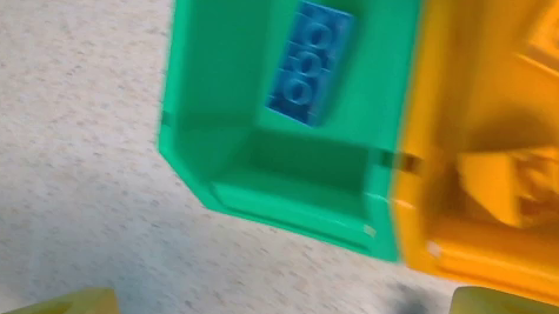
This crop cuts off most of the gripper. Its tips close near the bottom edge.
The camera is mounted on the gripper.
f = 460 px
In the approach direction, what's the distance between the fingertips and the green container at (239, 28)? About 19.3 cm.
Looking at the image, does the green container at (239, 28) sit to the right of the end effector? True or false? False.
